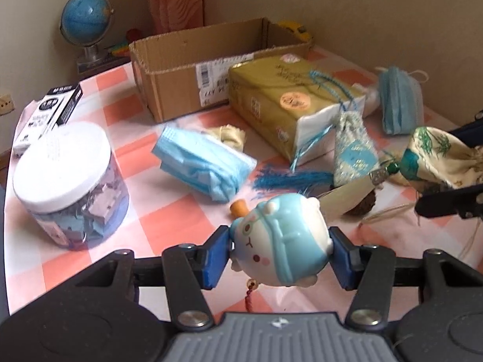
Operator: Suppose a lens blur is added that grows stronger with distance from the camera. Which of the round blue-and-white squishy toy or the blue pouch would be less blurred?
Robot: the round blue-and-white squishy toy
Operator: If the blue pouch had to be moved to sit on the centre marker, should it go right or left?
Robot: left
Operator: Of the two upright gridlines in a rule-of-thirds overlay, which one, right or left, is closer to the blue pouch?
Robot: right
